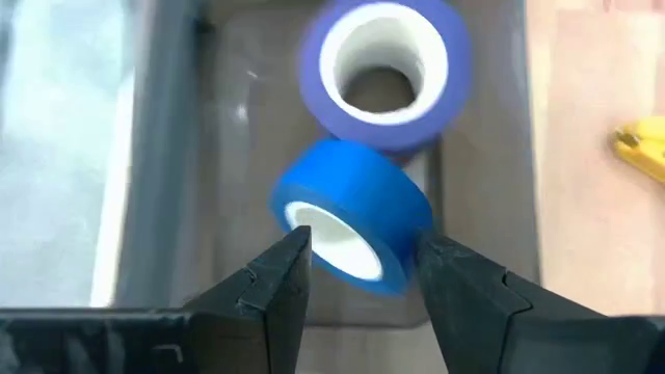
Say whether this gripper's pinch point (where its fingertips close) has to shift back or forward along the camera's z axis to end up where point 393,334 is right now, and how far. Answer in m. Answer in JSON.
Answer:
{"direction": "forward", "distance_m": 0.053}

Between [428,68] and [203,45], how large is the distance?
0.130m

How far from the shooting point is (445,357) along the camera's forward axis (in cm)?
8.5

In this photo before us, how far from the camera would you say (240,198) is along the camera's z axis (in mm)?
176

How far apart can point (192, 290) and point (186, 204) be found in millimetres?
45

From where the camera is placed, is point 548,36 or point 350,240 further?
point 548,36

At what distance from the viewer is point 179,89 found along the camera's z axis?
17.0 cm

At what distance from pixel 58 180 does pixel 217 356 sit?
0.211m

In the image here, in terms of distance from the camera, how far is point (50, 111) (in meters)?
0.195

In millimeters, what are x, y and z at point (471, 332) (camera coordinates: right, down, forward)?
(29, 31, 71)

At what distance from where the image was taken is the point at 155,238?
166mm

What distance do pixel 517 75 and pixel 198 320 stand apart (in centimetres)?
17.8

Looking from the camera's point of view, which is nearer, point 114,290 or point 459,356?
point 459,356

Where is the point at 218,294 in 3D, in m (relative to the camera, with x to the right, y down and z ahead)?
(-0.022, 0.020, 0.064)

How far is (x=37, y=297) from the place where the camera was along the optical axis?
0.188 m

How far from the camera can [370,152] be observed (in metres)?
0.107

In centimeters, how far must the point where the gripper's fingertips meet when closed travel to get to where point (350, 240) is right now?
1.2

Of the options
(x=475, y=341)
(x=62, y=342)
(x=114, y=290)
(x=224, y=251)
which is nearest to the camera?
(x=62, y=342)

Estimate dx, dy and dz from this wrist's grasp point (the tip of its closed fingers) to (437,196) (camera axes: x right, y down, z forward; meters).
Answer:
(0.040, -0.016, 0.054)

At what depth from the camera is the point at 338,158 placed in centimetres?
10.7

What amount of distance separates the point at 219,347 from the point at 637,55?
21.0cm

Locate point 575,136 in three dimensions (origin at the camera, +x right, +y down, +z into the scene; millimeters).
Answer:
(113, -25, 157)

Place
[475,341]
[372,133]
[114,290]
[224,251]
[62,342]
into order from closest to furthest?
[62,342], [475,341], [372,133], [114,290], [224,251]

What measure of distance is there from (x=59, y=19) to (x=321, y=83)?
0.621 ft

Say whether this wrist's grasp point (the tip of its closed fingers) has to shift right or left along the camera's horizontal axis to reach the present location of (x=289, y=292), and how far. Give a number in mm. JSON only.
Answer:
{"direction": "left", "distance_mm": 20}

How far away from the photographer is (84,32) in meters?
0.195

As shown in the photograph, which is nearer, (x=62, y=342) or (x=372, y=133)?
(x=62, y=342)
